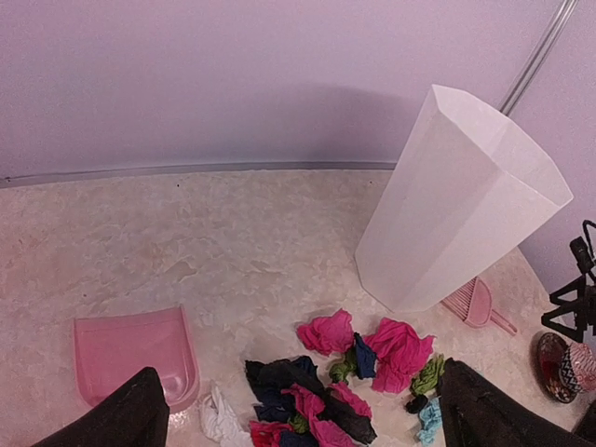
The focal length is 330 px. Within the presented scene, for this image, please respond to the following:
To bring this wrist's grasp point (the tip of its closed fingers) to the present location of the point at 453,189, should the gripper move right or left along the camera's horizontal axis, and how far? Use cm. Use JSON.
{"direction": "right", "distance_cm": 15.5}

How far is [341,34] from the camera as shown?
472mm

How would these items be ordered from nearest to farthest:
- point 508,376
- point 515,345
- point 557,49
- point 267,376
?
point 267,376, point 508,376, point 515,345, point 557,49

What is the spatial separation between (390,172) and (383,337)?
0.419m

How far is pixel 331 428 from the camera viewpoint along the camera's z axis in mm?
298

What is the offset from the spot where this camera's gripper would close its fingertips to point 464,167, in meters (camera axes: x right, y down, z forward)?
(0.159, -0.106, 0.194)

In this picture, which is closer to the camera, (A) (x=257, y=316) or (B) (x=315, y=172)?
(A) (x=257, y=316)

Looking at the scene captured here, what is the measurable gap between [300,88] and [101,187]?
14.61 inches

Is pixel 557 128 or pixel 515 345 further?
pixel 557 128

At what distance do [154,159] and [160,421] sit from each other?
52.5 cm

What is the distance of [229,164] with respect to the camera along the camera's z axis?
1.943ft

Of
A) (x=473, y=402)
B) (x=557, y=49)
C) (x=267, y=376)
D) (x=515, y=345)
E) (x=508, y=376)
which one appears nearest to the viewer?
(x=473, y=402)

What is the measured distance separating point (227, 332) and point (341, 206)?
12.53 inches

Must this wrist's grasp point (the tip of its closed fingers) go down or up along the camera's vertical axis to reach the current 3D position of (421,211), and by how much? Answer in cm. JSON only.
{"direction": "up", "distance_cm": 6.5}

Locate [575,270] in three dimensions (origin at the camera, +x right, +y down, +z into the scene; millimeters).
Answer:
(697, 117, 617)

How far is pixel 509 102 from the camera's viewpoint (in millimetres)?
733

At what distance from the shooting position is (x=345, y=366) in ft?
1.242

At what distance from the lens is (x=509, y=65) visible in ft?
2.103

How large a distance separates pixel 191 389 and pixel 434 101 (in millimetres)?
411

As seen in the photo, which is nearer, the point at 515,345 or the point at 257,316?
the point at 257,316

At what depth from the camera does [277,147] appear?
62.0 cm

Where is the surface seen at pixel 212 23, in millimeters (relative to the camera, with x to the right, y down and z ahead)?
(-120, -279, 389)

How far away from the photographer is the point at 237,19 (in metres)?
0.398

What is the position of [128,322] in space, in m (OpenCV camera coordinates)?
(-0.206, 0.120, 0.351)

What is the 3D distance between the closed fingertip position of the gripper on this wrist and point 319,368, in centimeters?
32.5

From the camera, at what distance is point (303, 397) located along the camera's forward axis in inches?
12.47

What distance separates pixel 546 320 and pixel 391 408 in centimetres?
28.3
